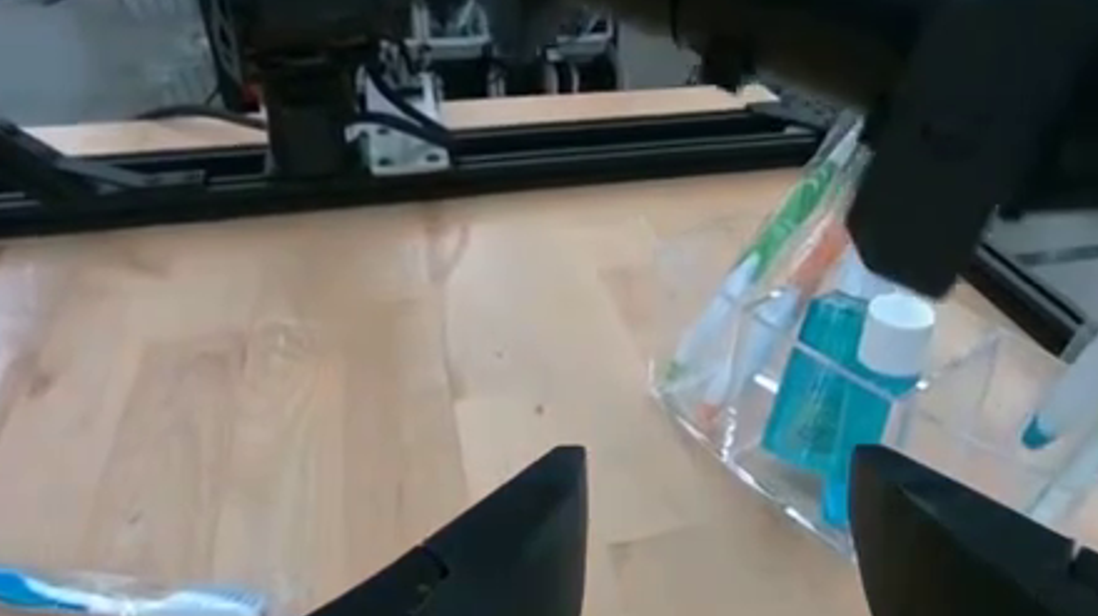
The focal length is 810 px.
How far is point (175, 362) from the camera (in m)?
0.38
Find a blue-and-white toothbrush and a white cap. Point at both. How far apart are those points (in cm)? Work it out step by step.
Blue-and-white toothbrush: pixel (195, 609), depth ≈ 26.7 cm
White cap: pixel (894, 345), depth ≈ 26.9 cm
Gap across the image ≈ 25.0 cm
Depth gap = 26.9 - 26.7 = 0.2 cm
Straight-line distance = √(gap across the image² + depth gap²) = √(25.0² + 0.2²) = 25.0 cm
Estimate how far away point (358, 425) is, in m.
0.35
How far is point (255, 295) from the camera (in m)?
0.43
